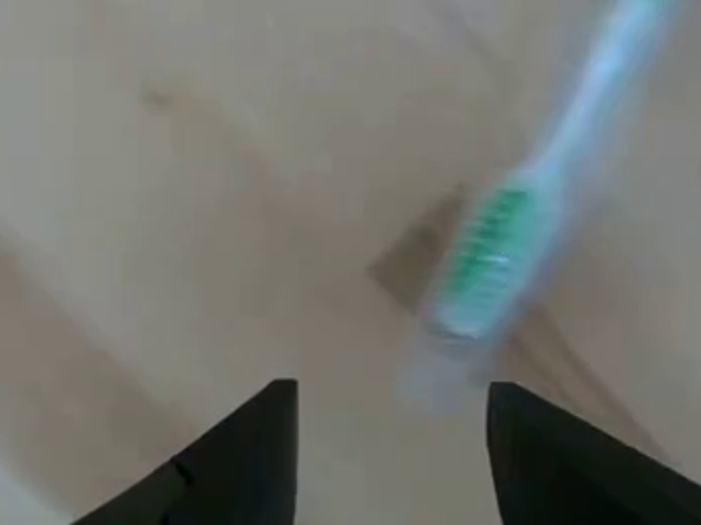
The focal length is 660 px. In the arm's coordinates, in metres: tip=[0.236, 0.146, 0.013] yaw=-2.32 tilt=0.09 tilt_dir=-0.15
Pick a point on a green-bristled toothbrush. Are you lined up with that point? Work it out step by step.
Green-bristled toothbrush: pixel (522, 219)
Where the gripper would land: (389, 349)
Offset right in the image ≈ 0.025 m
Offset up in the image ≈ 0.027 m
Image right, in the arm's axes = (cos(yaw), sin(yaw)) = (cos(-2.32), sin(-2.32)) = (-0.681, -0.732)
Image up, in the arm's axes = (-sin(yaw), cos(yaw)) = (0.732, -0.681)
Move = offset right * image right + offset up * image up = 0.025 * (-0.681, -0.732) + 0.027 * (0.732, -0.681) = (0.003, -0.037) m
Goal = tip + move = (0.236, 0.146) + (0.003, -0.037) = (0.239, 0.109) m
Distance to move = sqrt(0.003^2 + (-0.037)^2) = 0.037 m
Lined up (within 0.02 m)? 0.037 >= 0.02, so no
